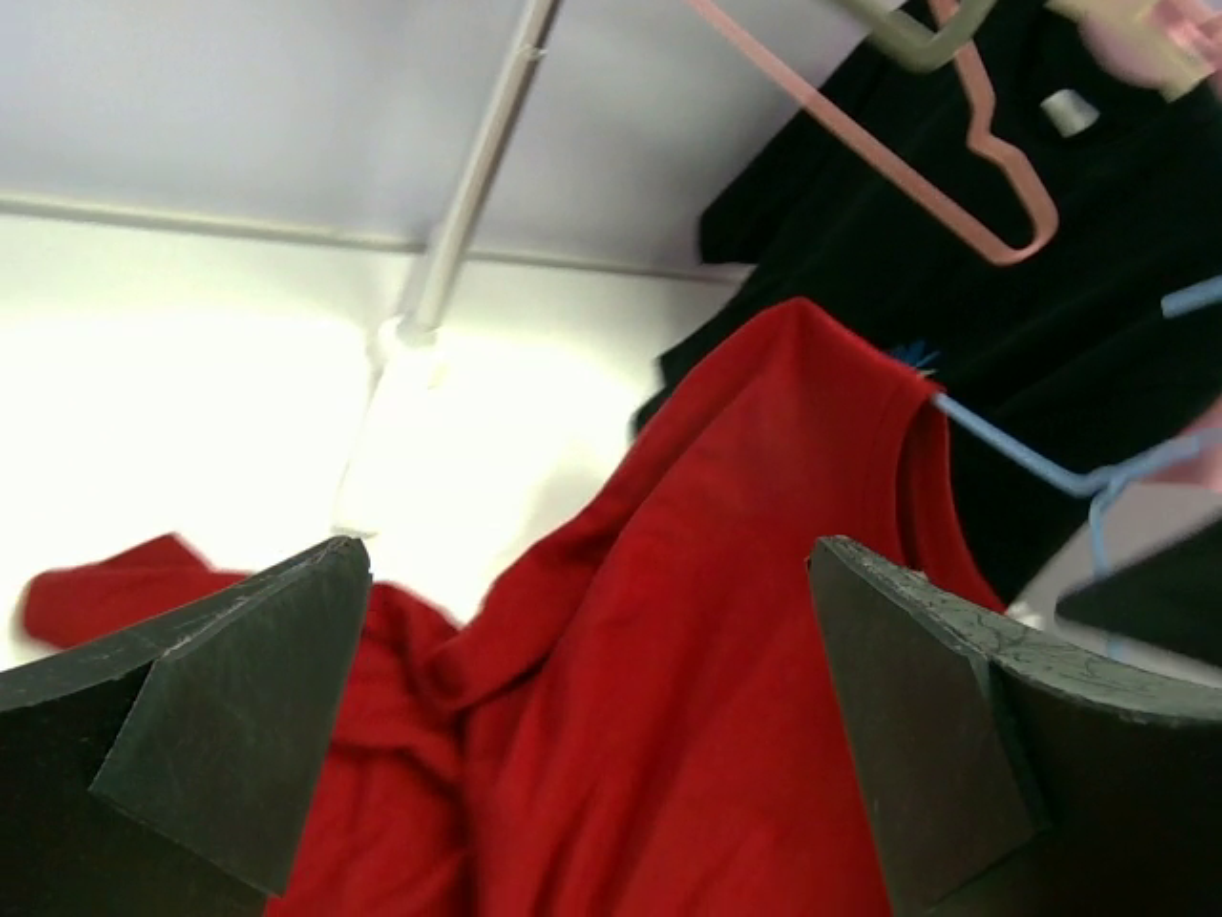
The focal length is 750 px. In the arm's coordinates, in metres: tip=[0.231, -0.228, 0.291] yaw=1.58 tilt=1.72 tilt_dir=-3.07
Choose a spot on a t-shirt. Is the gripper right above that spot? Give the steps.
T-shirt: pixel (1058, 344)
Where the gripper would land: below the image
Offset right in the image ≈ 0.311 m
Offset up in the image ≈ 0.290 m
Image right, in the arm's axes = (cos(yaw), sin(yaw)) = (cos(1.58), sin(1.58)) = (-0.009, 1.000)
Image up, in the arm's axes = (-sin(yaw), cos(yaw)) = (-1.000, -0.009)
Move = offset right × image right + offset up × image up = 0.311 × (-0.009, 1.000) + 0.290 × (-1.000, -0.009) = (-0.293, 0.308) m
New position = tip + move = (0.231, -0.228) + (-0.293, 0.308) = (-0.062, 0.080) m
Length of the move = √((-0.293)² + 0.308²) = 0.425 m
Lined up (within 0.02 m)? 0.425 ≥ 0.02, so no
